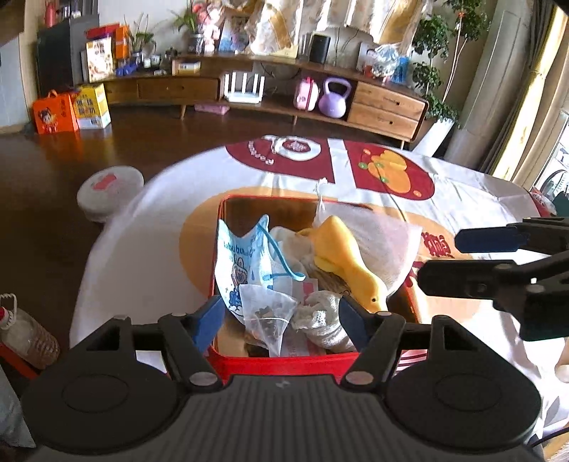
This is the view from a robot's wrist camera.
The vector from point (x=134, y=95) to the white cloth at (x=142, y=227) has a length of 1716mm.
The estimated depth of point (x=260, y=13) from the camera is 1226mm.
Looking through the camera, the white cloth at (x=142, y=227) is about 320mm away.
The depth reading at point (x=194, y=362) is 65mm.
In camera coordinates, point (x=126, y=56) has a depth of 1428mm.
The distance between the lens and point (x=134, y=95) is 1453mm.
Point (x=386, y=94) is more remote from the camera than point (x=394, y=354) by 1368mm.
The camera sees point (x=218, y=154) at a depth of 468mm.
